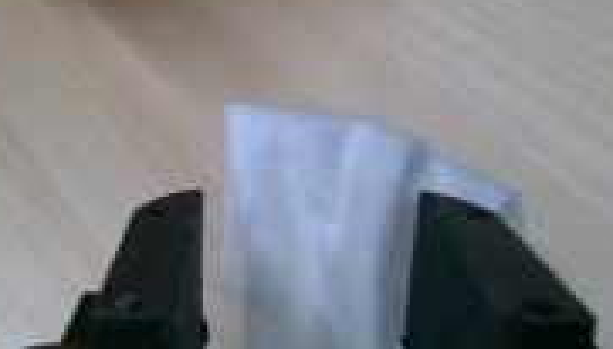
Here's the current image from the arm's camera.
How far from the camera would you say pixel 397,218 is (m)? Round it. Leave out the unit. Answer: 0.11
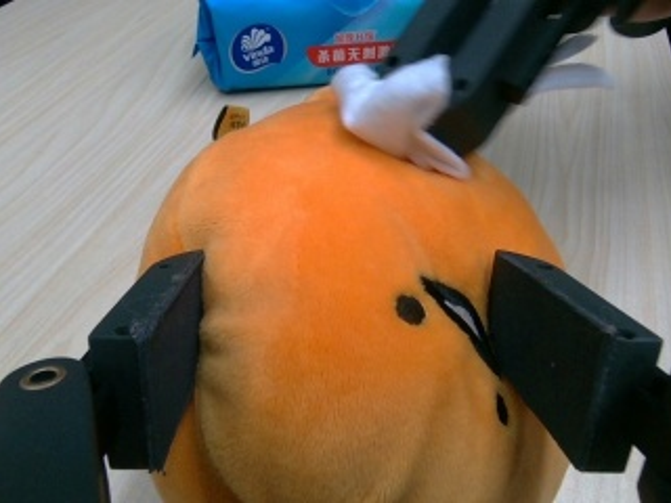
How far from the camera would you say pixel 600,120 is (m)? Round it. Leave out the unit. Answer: 0.28
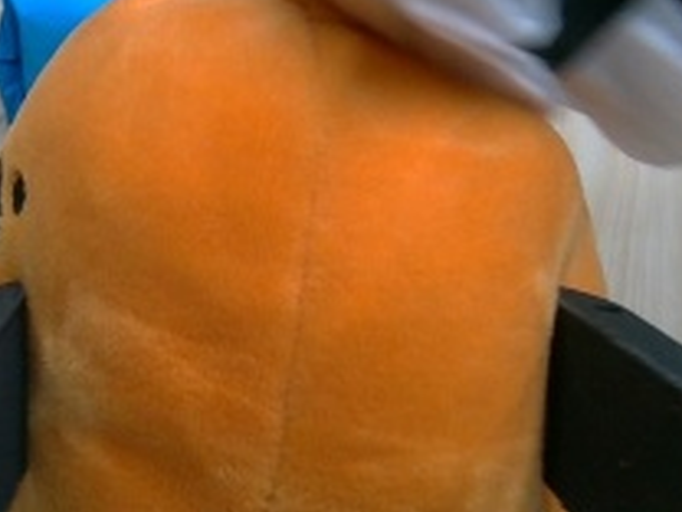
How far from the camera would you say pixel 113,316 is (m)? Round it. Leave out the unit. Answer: 0.07
